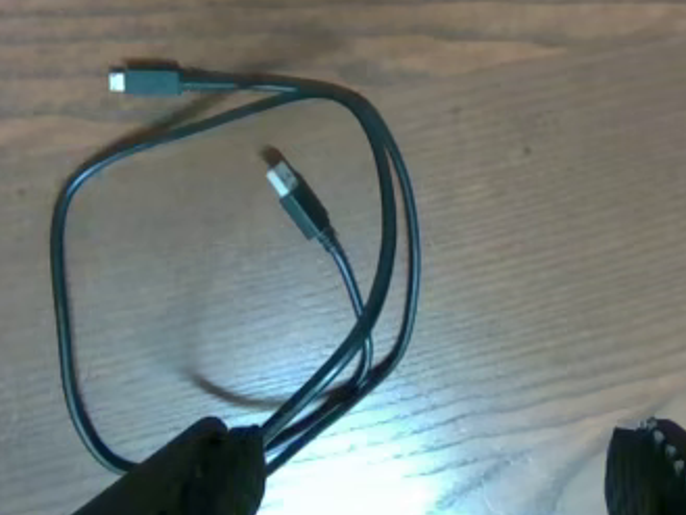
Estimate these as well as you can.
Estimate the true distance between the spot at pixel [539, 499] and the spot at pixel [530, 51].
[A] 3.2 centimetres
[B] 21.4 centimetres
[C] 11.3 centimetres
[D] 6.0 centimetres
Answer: B
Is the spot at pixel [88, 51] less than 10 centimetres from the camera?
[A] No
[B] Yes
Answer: A
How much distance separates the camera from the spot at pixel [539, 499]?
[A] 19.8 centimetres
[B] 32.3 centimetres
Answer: B
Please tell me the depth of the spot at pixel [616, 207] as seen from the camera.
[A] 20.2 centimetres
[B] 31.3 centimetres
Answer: B
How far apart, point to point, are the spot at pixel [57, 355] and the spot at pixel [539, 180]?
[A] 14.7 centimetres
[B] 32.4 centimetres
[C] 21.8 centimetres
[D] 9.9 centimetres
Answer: C
